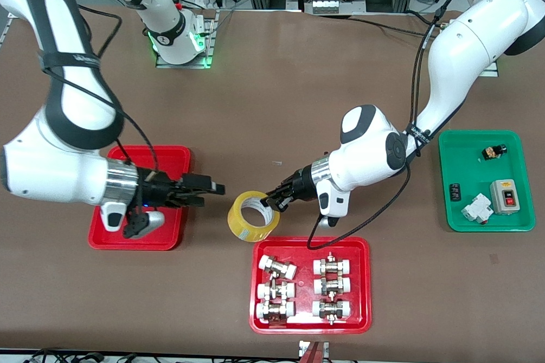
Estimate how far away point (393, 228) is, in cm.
108.0
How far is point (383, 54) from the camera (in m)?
1.281
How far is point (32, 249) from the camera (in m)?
1.060
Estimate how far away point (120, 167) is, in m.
0.631
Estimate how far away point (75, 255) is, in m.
1.051
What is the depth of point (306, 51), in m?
1.280
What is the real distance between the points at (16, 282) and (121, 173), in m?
0.730
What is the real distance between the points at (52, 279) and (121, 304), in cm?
22.6
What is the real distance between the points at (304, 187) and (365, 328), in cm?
46.9
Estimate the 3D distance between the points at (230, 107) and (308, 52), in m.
0.346
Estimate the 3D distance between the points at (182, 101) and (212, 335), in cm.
77.6
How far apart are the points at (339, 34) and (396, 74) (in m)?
0.262
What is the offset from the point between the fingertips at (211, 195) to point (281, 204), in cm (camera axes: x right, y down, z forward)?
16.3, 1.9, -4.3
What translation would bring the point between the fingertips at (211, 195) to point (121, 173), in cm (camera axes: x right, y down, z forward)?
-10.5, -4.2, -17.3
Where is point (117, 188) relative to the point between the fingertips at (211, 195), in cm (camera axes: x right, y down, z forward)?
-11.0, -1.6, -17.9
